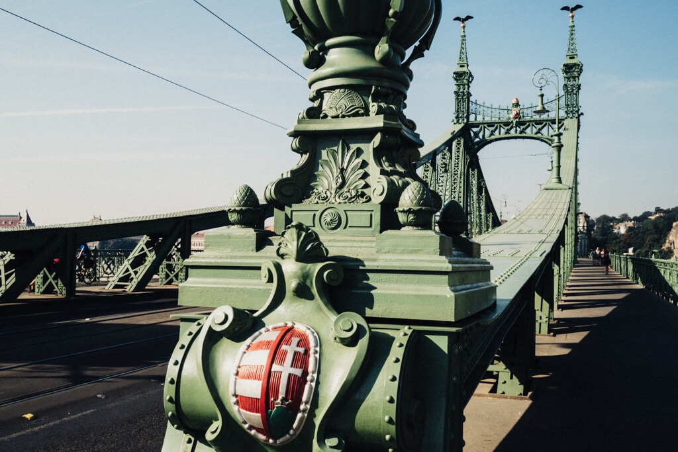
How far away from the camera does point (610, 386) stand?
7398mm

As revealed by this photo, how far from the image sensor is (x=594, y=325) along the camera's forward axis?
44.1 ft

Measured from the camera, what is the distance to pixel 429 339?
2238 millimetres

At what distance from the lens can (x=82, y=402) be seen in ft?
19.2

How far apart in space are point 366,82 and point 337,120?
0.90 feet

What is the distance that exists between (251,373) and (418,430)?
690mm

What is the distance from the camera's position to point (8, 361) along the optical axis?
7535 millimetres

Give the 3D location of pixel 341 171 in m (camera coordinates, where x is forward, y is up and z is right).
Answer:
(2.88, 0.28, 0.02)

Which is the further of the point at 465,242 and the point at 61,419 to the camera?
the point at 61,419

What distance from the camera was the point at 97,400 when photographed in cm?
596

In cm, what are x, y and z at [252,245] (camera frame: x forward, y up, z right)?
(267, -9, -42)

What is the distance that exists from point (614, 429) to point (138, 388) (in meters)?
5.20

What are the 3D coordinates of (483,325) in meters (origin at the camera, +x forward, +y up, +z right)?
(2.88, -0.53, 0.76)

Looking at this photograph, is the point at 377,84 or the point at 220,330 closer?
the point at 220,330

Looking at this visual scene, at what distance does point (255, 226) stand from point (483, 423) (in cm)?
405

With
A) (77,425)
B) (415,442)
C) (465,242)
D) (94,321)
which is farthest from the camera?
(94,321)

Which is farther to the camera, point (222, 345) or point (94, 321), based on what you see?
point (94, 321)

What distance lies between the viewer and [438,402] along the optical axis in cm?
220

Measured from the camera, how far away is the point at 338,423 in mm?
2057

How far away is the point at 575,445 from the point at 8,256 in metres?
14.2

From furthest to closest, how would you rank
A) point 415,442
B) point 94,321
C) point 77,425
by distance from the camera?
1. point 94,321
2. point 77,425
3. point 415,442

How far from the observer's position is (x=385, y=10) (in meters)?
2.92

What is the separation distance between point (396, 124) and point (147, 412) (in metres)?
4.36
